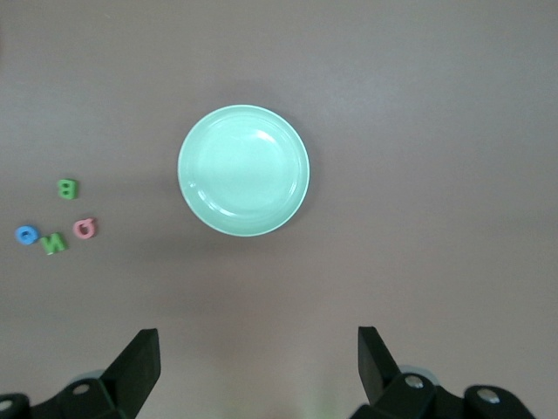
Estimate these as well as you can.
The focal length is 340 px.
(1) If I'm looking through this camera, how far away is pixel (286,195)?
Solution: ~53.1 centimeters
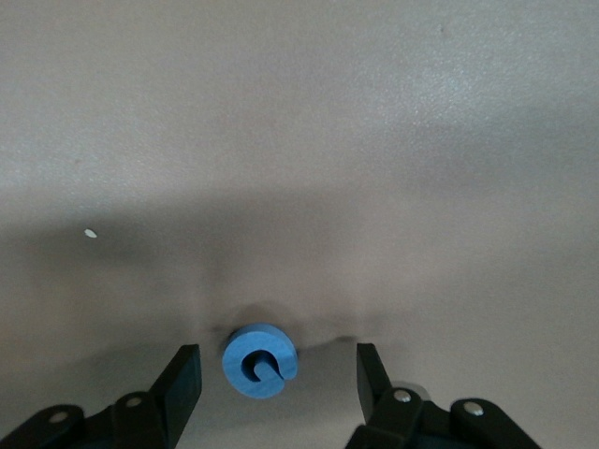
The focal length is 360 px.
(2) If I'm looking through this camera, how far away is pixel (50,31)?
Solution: ~14.5 centimeters
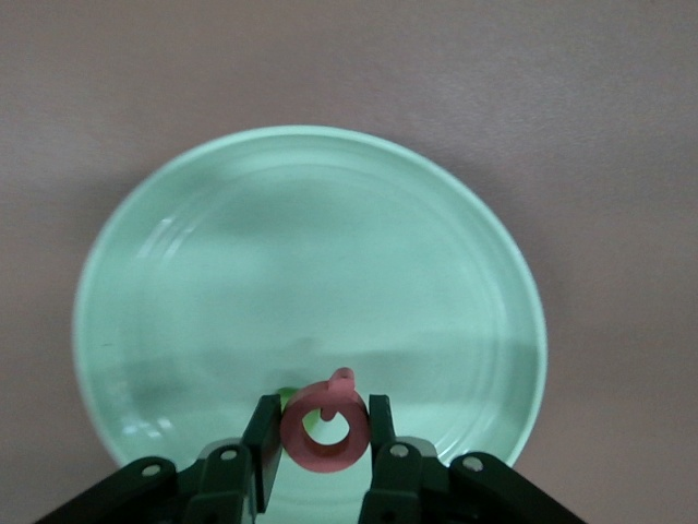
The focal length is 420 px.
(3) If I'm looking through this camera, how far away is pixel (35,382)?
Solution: ~21.3 centimeters
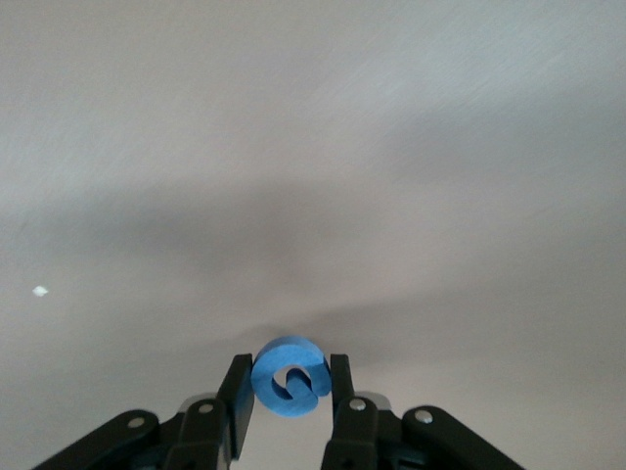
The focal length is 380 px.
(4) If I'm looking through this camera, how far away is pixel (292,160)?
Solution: ~16.7 centimeters
